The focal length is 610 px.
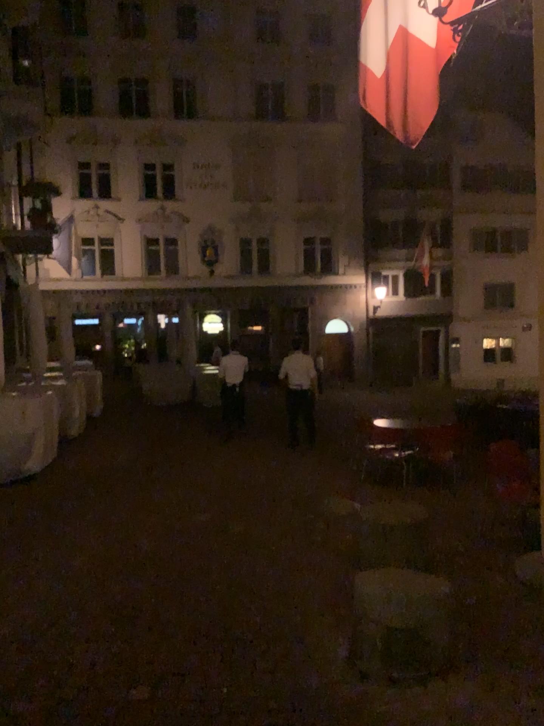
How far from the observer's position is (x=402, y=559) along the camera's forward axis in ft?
13.3

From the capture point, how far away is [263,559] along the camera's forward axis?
440 centimetres

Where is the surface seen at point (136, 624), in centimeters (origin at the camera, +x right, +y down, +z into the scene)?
(-76, 152, 343)

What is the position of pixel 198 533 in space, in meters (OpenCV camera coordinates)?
(-0.58, 1.42, 4.83)

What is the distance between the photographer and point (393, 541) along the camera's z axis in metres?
4.20

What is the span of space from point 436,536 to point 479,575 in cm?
53

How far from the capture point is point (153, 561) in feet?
14.1

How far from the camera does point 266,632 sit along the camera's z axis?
3.37 metres

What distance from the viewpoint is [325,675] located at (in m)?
2.94

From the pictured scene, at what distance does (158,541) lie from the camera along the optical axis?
4.64 meters

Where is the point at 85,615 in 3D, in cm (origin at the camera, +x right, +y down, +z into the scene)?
(-108, 151, 351)

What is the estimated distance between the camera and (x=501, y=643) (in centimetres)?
315

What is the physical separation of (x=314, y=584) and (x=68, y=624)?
5.10ft

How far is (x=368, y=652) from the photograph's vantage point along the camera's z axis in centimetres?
290
